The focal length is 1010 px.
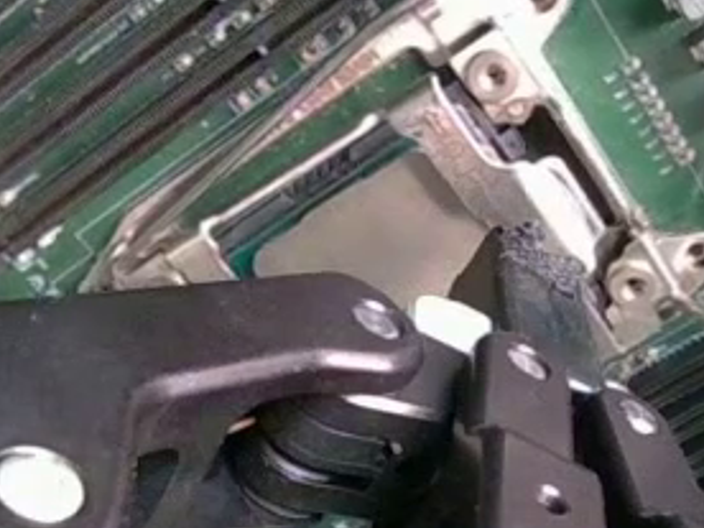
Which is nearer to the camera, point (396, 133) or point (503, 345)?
point (503, 345)

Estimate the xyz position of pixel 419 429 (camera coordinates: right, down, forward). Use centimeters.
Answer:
(0.8, 1.8, 11.0)

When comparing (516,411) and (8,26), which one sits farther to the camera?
(8,26)

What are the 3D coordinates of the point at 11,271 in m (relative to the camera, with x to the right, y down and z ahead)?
(-0.062, 0.002, 0.190)

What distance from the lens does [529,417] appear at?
10.6cm

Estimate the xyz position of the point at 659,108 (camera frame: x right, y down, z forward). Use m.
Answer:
(0.052, -0.026, 0.170)

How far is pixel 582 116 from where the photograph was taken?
0.172m

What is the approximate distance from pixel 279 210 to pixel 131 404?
9.6cm

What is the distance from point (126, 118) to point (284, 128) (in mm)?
26

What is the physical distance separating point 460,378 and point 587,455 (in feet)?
0.057

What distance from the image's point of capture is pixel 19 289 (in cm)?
19.2

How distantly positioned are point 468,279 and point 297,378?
60mm

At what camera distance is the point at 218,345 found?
0.096 metres

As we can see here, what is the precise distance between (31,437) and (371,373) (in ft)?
0.132

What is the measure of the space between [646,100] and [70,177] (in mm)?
98

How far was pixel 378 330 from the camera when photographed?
111mm

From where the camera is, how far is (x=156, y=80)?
170 millimetres

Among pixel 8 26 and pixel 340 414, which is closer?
pixel 340 414

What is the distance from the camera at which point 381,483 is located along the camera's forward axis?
11.1 cm

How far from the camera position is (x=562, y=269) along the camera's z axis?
154mm

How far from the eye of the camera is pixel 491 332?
0.123 meters
